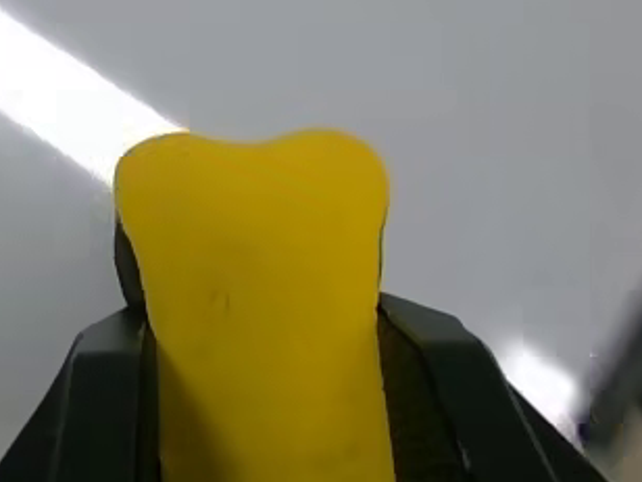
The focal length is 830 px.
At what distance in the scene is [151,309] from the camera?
9.1 centimetres

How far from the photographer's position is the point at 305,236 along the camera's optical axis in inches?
3.90

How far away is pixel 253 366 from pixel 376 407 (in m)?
0.014

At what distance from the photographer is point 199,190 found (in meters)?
0.100

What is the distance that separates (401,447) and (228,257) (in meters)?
0.028

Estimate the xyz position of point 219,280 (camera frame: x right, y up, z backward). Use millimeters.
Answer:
(-12, -5, -94)

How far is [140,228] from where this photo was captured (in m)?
0.096

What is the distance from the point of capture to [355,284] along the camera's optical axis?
9.8 cm

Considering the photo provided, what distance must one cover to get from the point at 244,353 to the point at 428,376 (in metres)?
0.020

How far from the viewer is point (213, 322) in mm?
91

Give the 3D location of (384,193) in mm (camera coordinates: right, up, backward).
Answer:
(8, 6, -108)

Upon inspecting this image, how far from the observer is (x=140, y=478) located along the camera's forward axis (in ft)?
0.226

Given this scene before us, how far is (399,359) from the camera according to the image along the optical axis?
0.091 metres

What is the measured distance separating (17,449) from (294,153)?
52 millimetres

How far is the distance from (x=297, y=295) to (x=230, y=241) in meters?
0.010

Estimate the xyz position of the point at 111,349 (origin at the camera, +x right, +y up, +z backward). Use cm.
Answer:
(-2.2, -1.1, -8.4)

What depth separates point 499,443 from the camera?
7.4 cm
